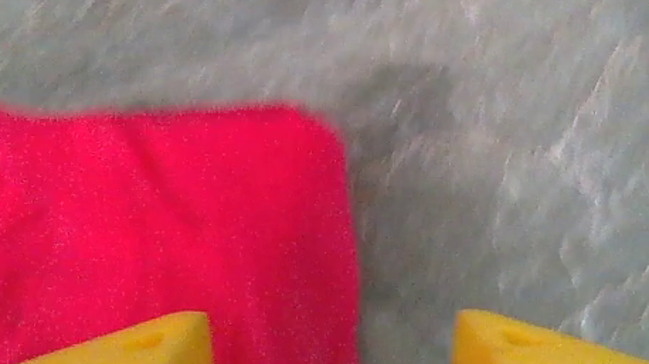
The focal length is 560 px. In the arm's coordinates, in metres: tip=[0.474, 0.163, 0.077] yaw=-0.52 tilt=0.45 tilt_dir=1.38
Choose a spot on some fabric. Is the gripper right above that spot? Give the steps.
Fabric: pixel (33, 235)
Spot straight below the gripper: (364, 255)
Gap right in the picture ≈ -0.084 m
Gap up in the picture ≈ 0.006 m
Picture right, in the arm's axes = (cos(yaw), sin(yaw)) = (cos(-0.52), sin(-0.52)) = (0.868, -0.497)
Picture up, in the arm's axes = (-sin(yaw), cos(yaw)) = (0.497, 0.868)
Move = gap right × picture right + gap up × picture up = -0.084 × (0.868, -0.497) + 0.006 × (0.497, 0.868) = (-0.070, 0.047) m
Goal = tip + move = (0.474, 0.163) + (-0.070, 0.047) = (0.404, 0.210) m
Length of the move = √((-0.070)² + 0.047²) = 0.084 m
Lined up (within 0.02 m)? 0.084 ≥ 0.02, so no
